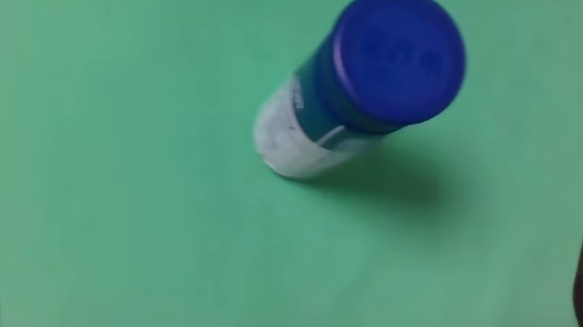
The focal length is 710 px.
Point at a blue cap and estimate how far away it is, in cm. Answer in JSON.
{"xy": [395, 45], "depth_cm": 24.7}
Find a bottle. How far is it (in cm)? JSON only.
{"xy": [384, 72], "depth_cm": 24.3}
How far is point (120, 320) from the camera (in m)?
0.372
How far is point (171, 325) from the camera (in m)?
0.376
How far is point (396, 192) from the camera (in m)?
0.413
